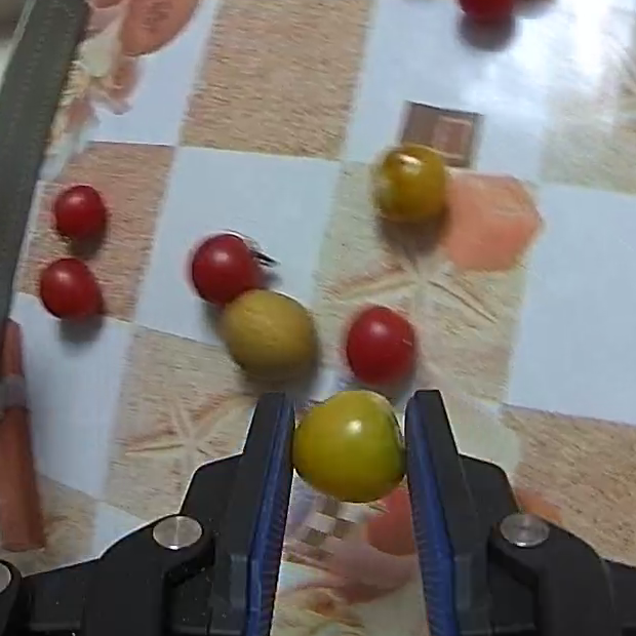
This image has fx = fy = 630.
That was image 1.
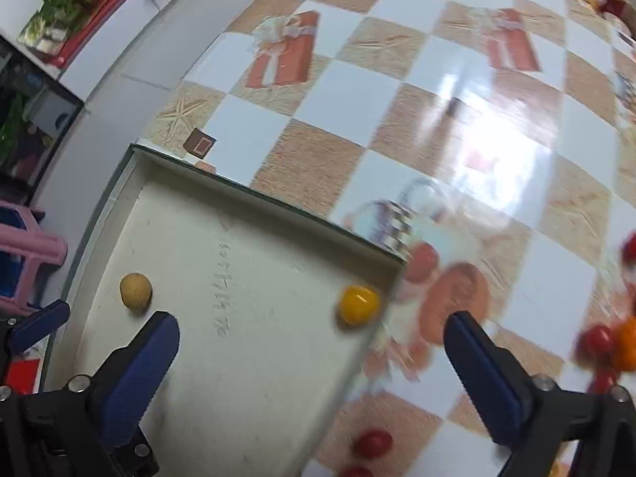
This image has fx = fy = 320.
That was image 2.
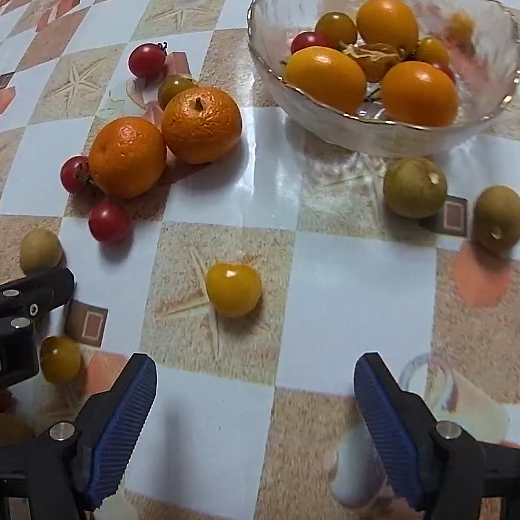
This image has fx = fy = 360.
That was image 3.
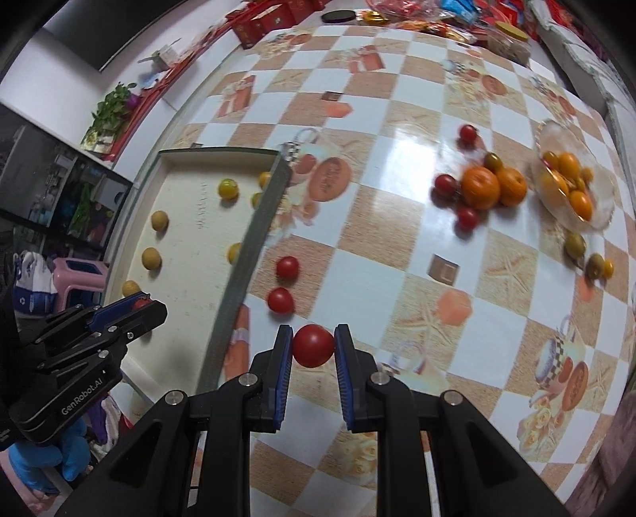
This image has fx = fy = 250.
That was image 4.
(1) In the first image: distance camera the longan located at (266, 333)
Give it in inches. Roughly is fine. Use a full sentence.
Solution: As far as I can tell, the longan located at (266, 333) is 7 inches from the camera.
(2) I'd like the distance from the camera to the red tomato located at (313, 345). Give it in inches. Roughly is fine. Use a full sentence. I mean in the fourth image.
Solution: The distance from the camera to the red tomato located at (313, 345) comes out to 4 inches.
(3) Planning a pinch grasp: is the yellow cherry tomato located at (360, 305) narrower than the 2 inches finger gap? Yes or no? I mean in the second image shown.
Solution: Yes
